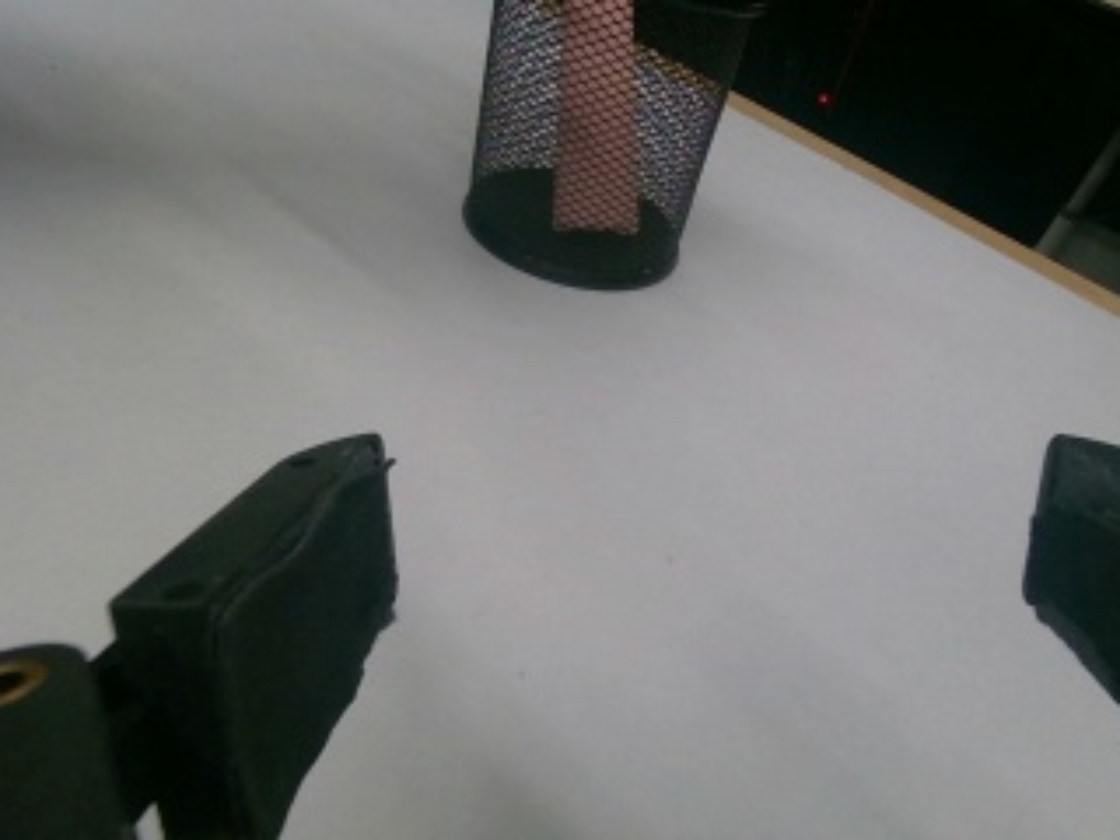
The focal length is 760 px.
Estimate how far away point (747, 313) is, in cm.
28.6
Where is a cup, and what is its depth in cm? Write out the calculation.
Pixel: (600, 141)
Edges: (481, 118), (710, 150)
Span in the image = sqrt((710 - 481)^2 + (150 - 118)^2) = 231 px
Actual span: about 7.6 cm
Depth = focal length * actual span / span in the image = 760 * 7.6 / 231 = 25.0 cm
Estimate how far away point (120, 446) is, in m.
0.16
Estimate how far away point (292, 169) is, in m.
0.28
